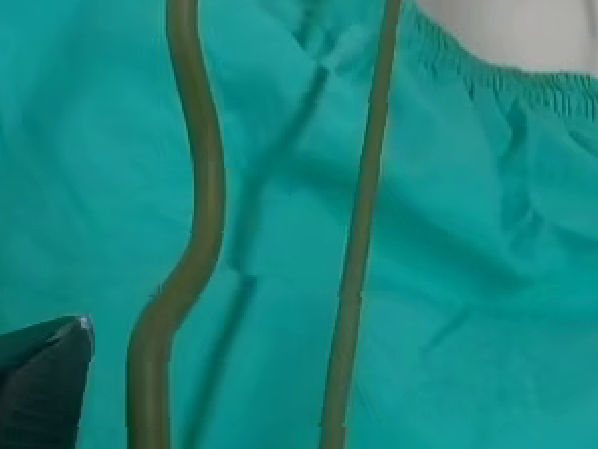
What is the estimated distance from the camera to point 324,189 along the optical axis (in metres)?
0.221

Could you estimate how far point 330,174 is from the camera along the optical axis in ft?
0.726

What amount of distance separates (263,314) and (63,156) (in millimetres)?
64

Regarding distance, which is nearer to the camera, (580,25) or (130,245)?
(130,245)

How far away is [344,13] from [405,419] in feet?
0.474

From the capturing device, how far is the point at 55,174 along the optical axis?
199mm

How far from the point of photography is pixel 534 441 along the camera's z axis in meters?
0.202

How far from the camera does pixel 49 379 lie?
0.086 meters

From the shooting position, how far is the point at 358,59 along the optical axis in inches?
10.17

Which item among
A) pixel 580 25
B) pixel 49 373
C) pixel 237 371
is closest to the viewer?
pixel 49 373

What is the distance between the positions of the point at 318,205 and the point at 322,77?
39mm

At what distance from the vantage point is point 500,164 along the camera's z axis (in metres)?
0.255

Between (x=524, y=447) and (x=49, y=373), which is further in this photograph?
(x=524, y=447)

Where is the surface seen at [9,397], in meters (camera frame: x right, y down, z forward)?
(-0.027, 0.016, 0.074)

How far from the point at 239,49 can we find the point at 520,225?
0.097 metres

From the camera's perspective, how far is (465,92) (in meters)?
0.271

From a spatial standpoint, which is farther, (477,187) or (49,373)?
(477,187)

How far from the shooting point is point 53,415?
8.7 centimetres

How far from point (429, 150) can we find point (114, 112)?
91 mm

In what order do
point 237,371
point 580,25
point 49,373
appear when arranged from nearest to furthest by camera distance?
point 49,373 < point 237,371 < point 580,25

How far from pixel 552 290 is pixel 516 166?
0.140ft

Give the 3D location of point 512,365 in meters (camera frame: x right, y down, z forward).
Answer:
(0.058, 0.038, 0.215)

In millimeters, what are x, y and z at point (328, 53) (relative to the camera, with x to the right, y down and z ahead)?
(9, -54, 256)
